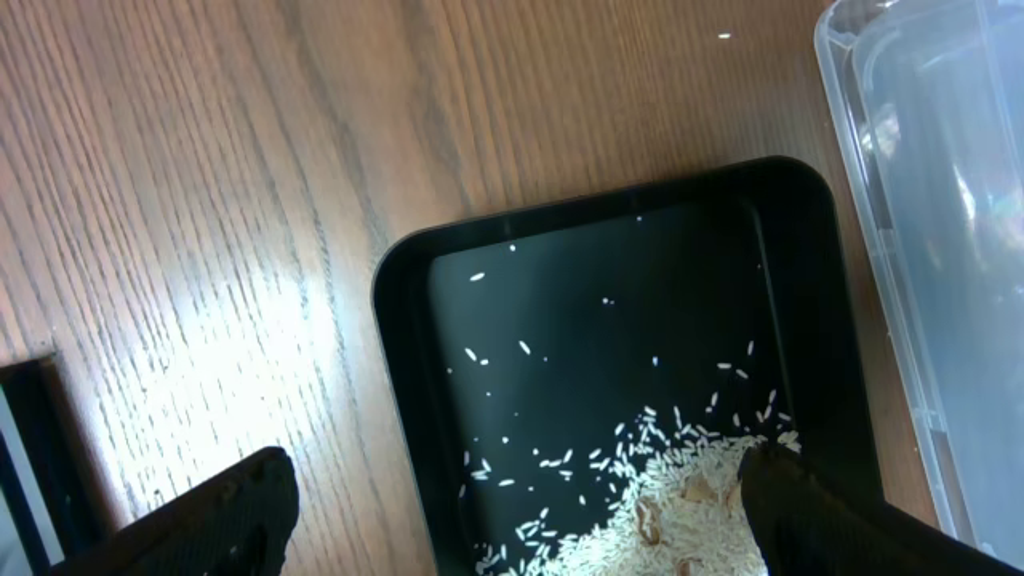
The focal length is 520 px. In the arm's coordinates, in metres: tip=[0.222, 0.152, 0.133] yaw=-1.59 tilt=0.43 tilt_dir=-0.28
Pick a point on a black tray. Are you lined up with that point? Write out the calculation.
Black tray: at (706, 248)
Going straight down, the gripper lands at: (477, 350)
Offset right in the image: about 0.105 m
Offset up in the image: about 0.048 m
Image right, in the arm's axes = (cos(yaw), sin(yaw)) = (cos(-1.59), sin(-1.59)) = (-0.019, -1.000)
Image up, in the arm's axes = (-sin(yaw), cos(yaw)) = (1.000, -0.019)
Move = offset right * image right + offset up * image up = 0.105 * (-0.019, -1.000) + 0.048 * (1.000, -0.019) = (0.046, -0.106) m
Goal = tip + move = (0.222, 0.152) + (0.046, -0.106) = (0.268, 0.046) m
Distance to move = sqrt(0.046^2 + (-0.106)^2) = 0.116 m
Lined up (within 0.02 m)? 0.116 >= 0.02, so no
